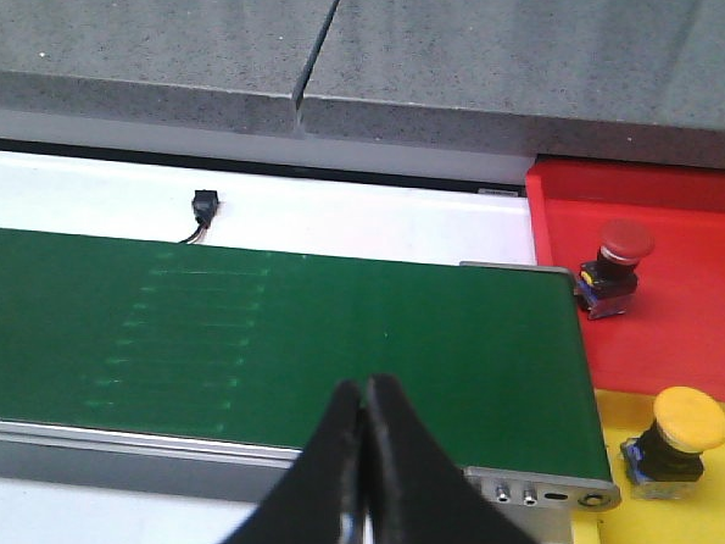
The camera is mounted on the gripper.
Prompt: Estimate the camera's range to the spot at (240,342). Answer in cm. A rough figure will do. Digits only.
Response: 37

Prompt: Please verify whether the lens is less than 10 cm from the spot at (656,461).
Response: no

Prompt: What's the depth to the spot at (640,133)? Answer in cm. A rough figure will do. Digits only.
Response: 51

